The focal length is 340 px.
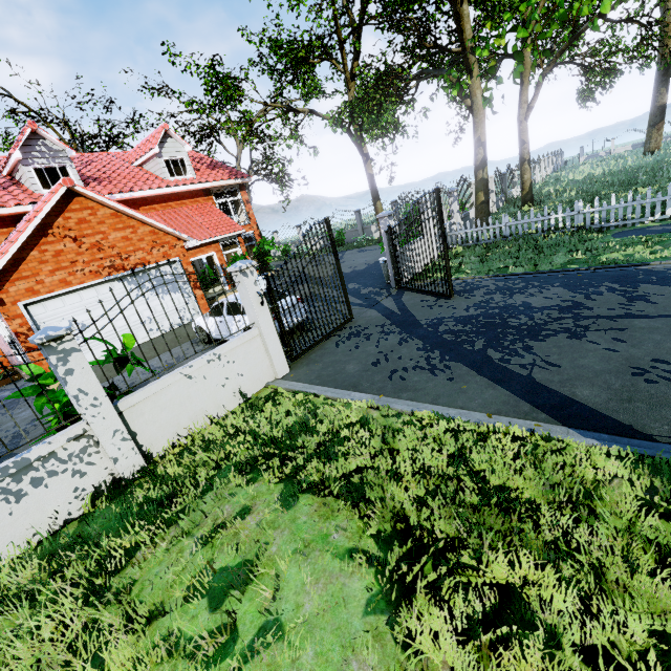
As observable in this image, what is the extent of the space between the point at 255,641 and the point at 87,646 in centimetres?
164

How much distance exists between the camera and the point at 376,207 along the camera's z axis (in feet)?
75.8

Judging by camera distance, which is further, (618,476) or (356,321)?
(356,321)

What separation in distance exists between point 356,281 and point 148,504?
11.8 m

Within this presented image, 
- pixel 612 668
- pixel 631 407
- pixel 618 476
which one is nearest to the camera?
pixel 612 668

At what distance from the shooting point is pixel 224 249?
21500 mm

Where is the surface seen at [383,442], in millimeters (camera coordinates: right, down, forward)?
(672, 1513, 4723)

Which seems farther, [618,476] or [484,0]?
[484,0]

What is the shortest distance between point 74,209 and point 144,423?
927cm

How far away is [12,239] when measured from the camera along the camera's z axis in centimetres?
951

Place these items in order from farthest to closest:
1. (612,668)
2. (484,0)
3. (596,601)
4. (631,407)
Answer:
(484,0)
(631,407)
(596,601)
(612,668)

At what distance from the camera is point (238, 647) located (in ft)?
8.32

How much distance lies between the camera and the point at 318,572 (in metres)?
2.94

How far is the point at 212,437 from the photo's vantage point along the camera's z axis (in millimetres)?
5730

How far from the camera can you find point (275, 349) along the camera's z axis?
24.1 feet

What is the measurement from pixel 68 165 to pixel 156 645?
19575 millimetres

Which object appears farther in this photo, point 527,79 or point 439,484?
point 527,79

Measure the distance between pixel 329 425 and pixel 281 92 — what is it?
80.9 feet

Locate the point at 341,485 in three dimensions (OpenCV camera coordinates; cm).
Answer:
(7, 181, 404)

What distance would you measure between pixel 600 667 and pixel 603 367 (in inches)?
157

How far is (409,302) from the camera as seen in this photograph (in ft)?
33.1

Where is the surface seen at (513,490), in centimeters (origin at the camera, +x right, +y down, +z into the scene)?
(185, 161, 349)

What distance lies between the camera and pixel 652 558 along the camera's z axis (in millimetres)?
2430
